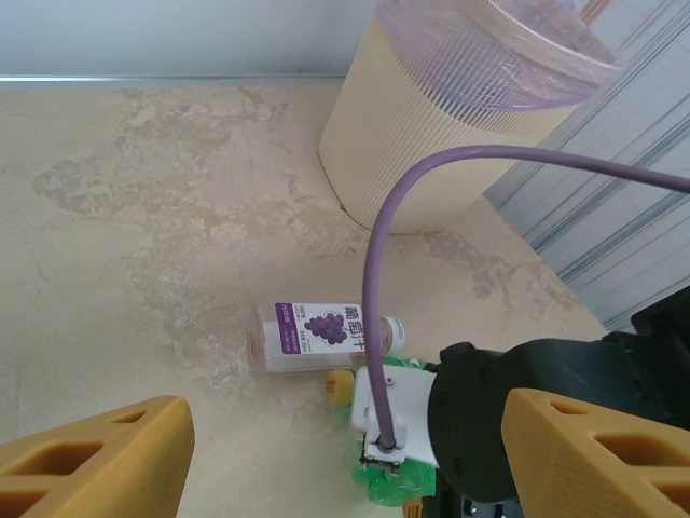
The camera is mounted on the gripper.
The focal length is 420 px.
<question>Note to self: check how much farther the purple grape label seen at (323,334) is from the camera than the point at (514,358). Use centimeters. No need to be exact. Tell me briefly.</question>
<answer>Estimated 25 cm.</answer>
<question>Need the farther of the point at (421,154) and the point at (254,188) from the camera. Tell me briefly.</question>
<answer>I think the point at (254,188).</answer>
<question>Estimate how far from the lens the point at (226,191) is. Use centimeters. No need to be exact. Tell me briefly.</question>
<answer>Somewhere near 51 cm.</answer>
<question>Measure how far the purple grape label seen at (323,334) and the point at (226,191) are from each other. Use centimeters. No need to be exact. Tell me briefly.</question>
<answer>Close to 22 cm.</answer>
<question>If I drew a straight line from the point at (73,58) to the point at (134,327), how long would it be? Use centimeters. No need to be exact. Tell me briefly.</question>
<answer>Roughly 44 cm in a straight line.</answer>
